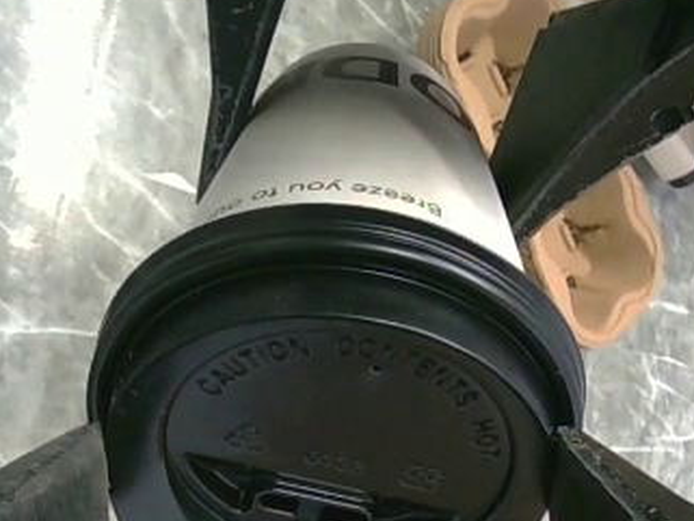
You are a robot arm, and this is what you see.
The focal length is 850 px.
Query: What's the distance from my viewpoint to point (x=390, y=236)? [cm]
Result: 12.6 centimetres
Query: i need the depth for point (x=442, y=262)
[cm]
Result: 12.7 centimetres
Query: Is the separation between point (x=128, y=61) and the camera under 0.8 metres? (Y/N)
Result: Y
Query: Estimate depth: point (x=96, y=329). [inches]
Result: 15.5 inches
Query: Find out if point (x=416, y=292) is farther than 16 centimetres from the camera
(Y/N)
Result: N
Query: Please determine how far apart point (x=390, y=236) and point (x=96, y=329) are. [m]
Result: 0.297 metres
